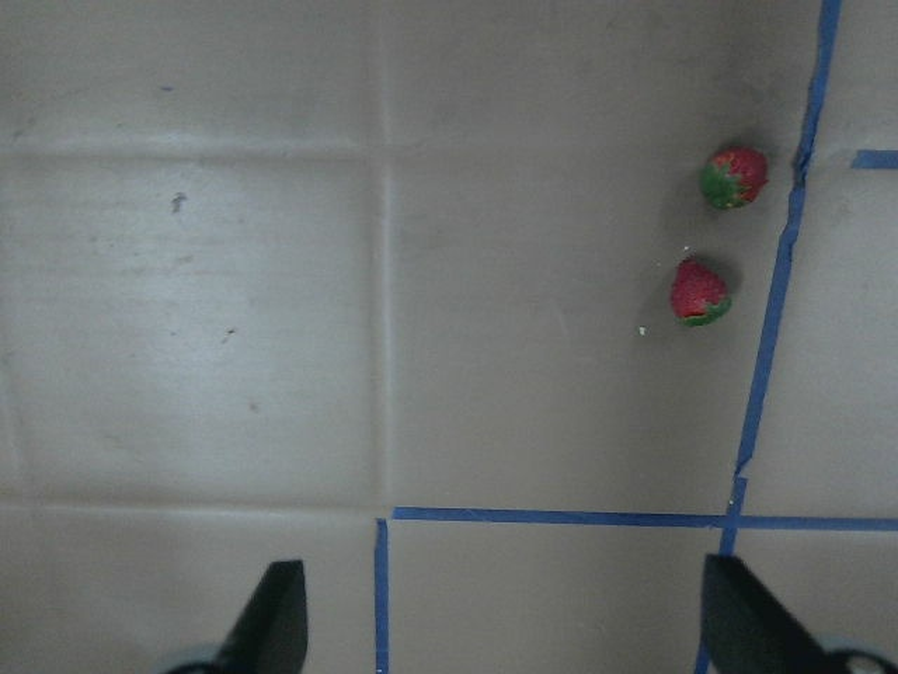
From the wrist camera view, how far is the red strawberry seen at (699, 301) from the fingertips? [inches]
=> Looks like 9.8 in.
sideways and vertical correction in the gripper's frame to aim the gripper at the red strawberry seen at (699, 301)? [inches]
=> Move 4.9 in to the right and 2.3 in up.
